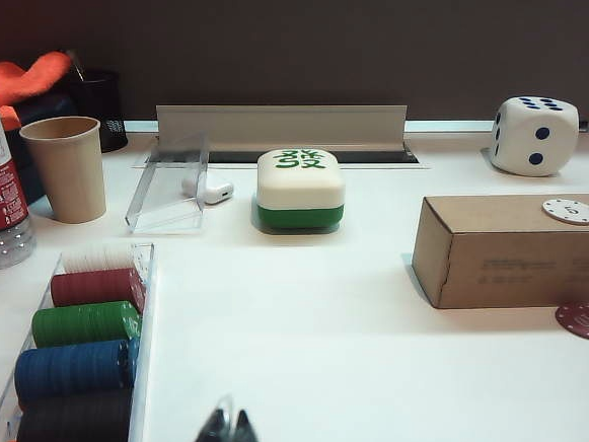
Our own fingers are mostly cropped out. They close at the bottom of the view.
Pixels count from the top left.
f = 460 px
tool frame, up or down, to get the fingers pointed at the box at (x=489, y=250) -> down
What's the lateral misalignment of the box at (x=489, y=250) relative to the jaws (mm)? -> right 163 millimeters
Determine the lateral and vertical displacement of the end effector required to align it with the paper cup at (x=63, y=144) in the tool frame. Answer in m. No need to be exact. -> left 0.19 meters / down 0.05 meters
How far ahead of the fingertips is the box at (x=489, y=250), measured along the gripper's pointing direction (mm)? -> 227 millimeters
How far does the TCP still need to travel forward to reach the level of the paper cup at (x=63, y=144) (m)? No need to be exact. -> 0.36 meters
